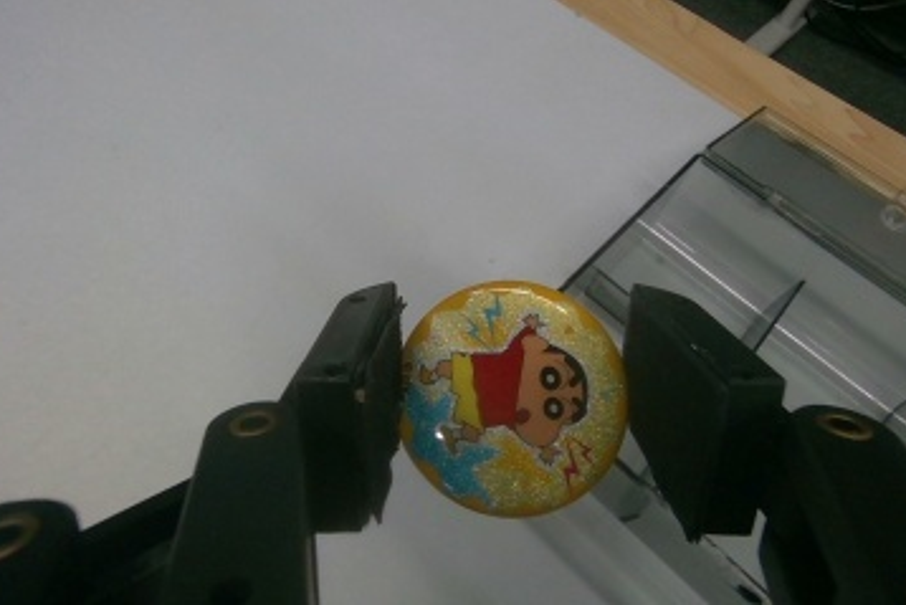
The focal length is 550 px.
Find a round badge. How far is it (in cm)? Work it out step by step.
Position in the image: (512, 363)
Edges: (513, 282), (513, 515)
Size in pixels = 515 − 282 = 233 px
Actual size ≈ 3.7 cm
Depth = focal length × actual size / size in pixels = 550 × 3.7 / 233 = 8.7 cm
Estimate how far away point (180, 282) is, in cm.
20.9
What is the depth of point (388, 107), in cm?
26.8
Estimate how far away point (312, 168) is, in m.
0.24
